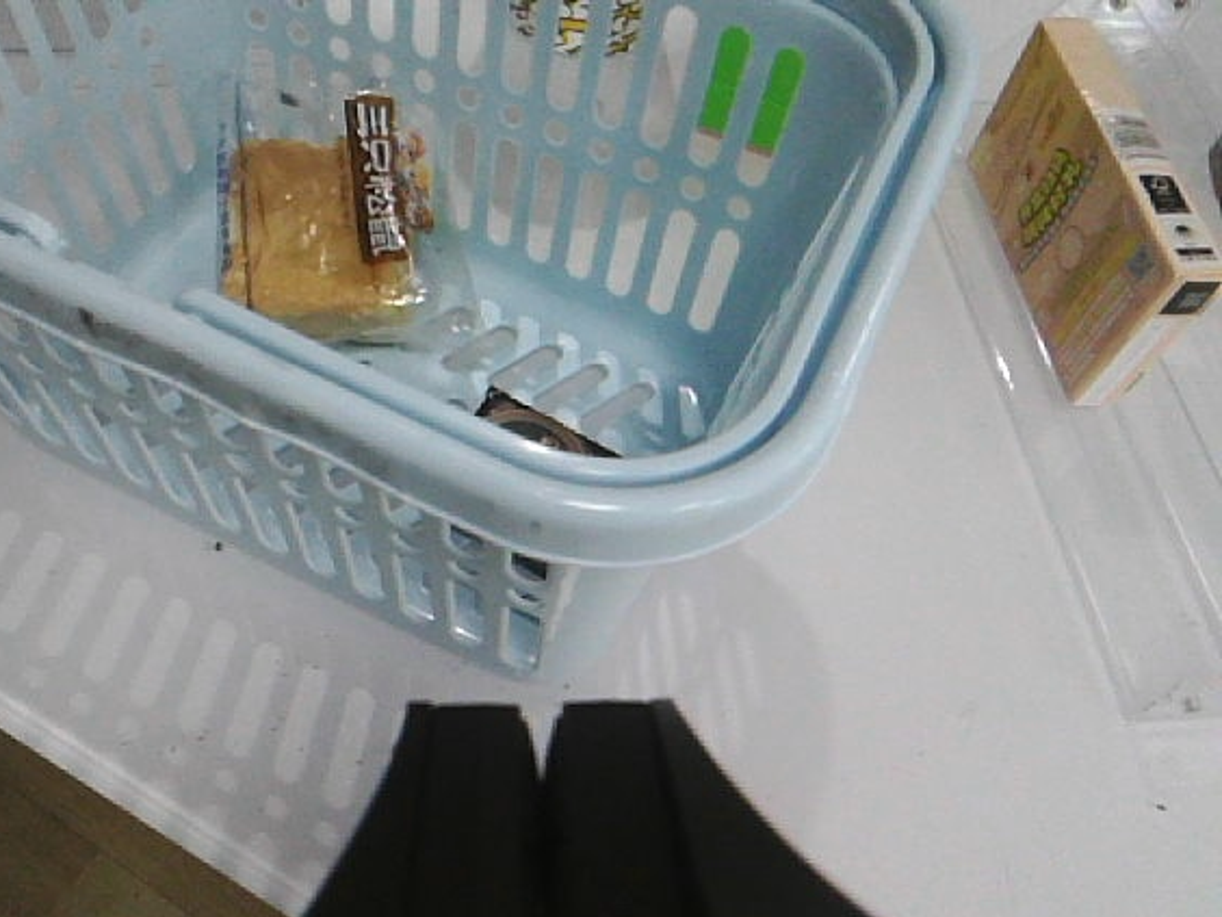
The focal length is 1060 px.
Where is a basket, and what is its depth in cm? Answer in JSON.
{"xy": [685, 272], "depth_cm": 41.8}
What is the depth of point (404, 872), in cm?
8.5
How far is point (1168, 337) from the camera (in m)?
0.43
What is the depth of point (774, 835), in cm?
8.7
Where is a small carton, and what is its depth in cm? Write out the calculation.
Pixel: (1108, 248)
Endpoints: (1003, 251), (1169, 161)
Span in the image = √((1169 - 1003)² + (251 - 161)²) = 189 px
Actual span ≈ 8.4 cm
Distance from the camera = focal length × actual span / span in the image = 1060 × 8.4 / 189 = 47.1 cm
